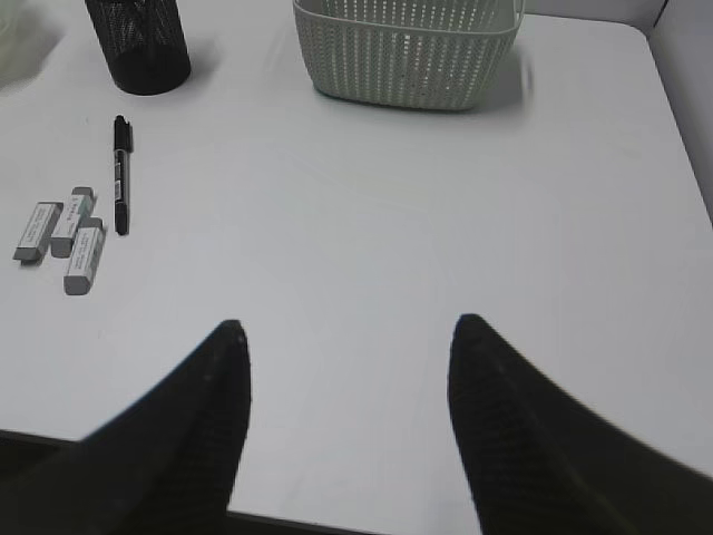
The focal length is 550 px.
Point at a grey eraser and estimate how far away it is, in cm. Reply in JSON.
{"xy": [33, 244], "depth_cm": 40.6}
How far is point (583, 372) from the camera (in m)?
0.370
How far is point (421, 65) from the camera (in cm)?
49.1
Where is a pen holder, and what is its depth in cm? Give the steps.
Location: (139, 32)
Edge pixels: (104, 51), (182, 33)
Span in pixels = √((182 - 104)² + (51 - 33)²) = 80 px
Real span ≈ 7.3 cm
Distance = focal length · real span / span in pixels = 550 · 7.3 / 80 = 50.2 cm
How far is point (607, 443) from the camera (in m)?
0.074
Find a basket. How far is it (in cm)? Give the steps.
Location: (429, 55)
Edge pixels: (303, 55), (504, 55)
Span in pixels = 504 - 303 = 201 px
Real span ≈ 18.2 cm
Distance = focal length · real span / span in pixels = 550 · 18.2 / 201 = 49.8 cm
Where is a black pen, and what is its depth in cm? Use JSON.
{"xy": [123, 128], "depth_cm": 49.3}
